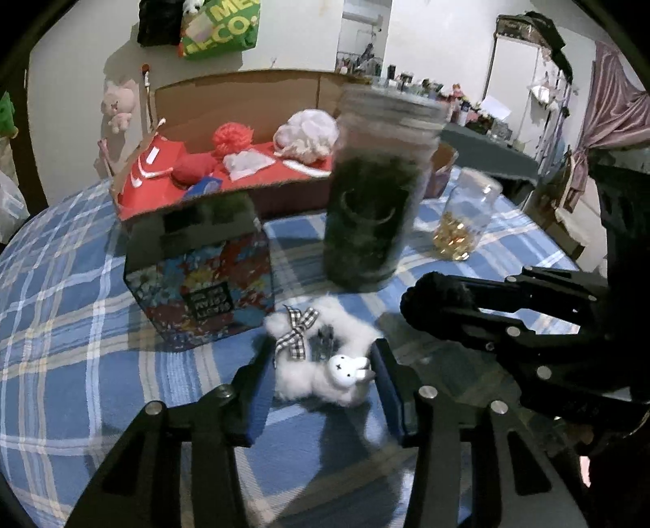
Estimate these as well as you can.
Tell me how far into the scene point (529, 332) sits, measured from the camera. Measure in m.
~0.087 m

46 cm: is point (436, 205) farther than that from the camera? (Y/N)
N

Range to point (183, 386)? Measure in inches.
~4.3 in

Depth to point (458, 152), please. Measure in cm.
~82.4 cm

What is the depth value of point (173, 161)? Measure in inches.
~10.3 in

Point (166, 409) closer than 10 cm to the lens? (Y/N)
Y

